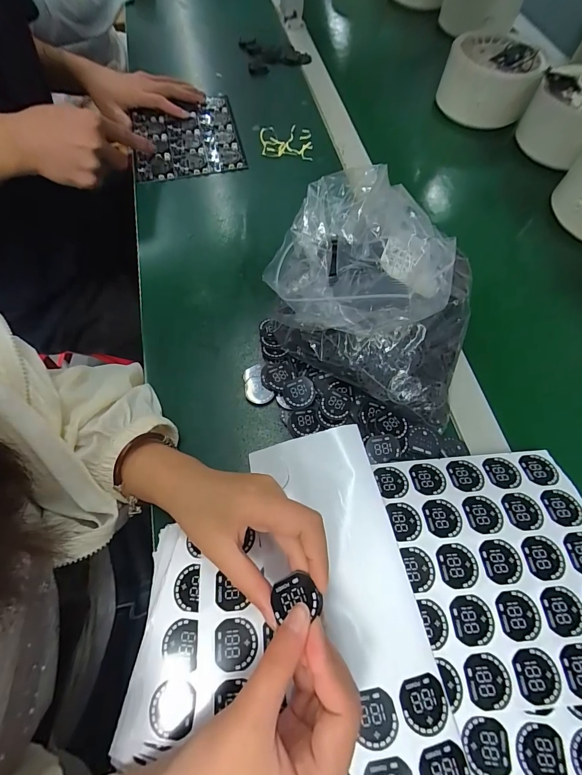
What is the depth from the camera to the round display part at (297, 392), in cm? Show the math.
Edges: (302, 376), (302, 410)
True size across the view ≈ 3.4 cm
Size in pixels = 410 - 376 = 34 px
Focal length ≈ 340 px
Depth = focal length × true size / size in pixels = 340 × 3.4 / 34 = 34.0 cm
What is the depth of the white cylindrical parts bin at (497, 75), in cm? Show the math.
Edges: (506, 35), (475, 129)
True size across the view ≈ 15.3 cm
Size in pixels = √((506 - 475)² + (129 - 35)²) = 99 px
Depth = focal length × true size / size in pixels = 340 × 15.3 / 99 = 52.5 cm
